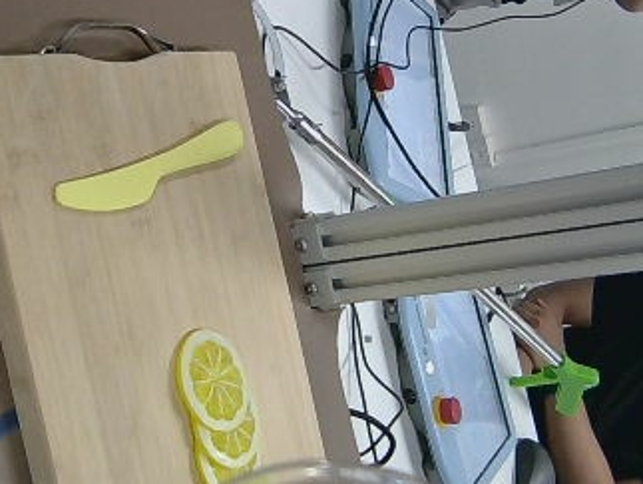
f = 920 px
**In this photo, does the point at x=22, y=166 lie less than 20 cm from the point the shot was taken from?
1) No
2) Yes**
1

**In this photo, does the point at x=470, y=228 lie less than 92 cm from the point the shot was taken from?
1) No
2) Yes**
2

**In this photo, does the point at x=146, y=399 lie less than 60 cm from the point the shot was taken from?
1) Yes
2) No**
1

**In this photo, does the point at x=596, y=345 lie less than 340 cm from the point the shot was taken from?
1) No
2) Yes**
2

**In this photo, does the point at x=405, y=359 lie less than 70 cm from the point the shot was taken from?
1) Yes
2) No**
2

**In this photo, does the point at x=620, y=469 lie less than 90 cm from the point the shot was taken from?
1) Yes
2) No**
2

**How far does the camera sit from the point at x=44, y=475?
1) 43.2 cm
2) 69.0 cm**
1

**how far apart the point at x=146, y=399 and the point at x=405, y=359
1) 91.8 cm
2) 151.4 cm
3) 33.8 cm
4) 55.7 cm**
4

